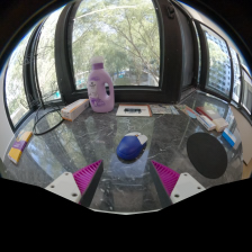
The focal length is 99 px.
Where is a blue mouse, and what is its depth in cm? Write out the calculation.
Location: (130, 146)
Opposite edges: (121, 139), (141, 152)
Span in the image = √((141 - 121)² + (152 - 139)²) = 24 px
Physical span ≈ 6.5 cm
Depth = focal length · physical span / span in the image = 99 · 6.5 / 24 = 26.8 cm
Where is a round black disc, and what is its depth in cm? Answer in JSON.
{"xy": [207, 155], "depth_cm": 23.1}
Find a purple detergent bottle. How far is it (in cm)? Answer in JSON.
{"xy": [100, 88], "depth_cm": 40.6}
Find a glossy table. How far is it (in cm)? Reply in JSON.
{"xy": [67, 152], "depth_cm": 27.5}
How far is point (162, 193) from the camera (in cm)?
7.6
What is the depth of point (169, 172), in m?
0.106
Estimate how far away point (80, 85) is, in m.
0.553
